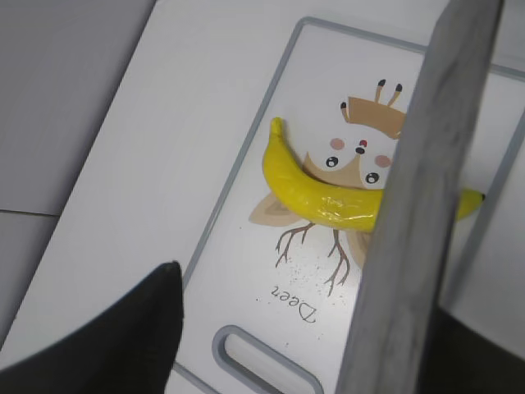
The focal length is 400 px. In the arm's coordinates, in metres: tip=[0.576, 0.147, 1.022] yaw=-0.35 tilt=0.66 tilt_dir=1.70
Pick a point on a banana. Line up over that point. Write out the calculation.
Banana: at (336, 207)
Going straight down, the gripper lands at: (364, 282)
Error right in the picture ≈ -0.015 m
Error up in the picture ≈ 0.059 m
Picture right, in the arm's axes = (cos(yaw), sin(yaw)) = (cos(-0.35), sin(-0.35)) = (0.939, -0.343)
Picture up, in the arm's axes = (-sin(yaw), cos(yaw)) = (0.343, 0.939)
Move = error right · picture right + error up · picture up = -0.015 · (0.939, -0.343) + 0.059 · (0.343, 0.939) = (0.006, 0.061) m
Goal = tip + move = (0.576, 0.147) + (0.006, 0.061) = (0.582, 0.208) m
Length of the move = √(0.006² + 0.061²) = 0.061 m
Lined up already (within 0.02 m)? 0.061 ≥ 0.02, so no
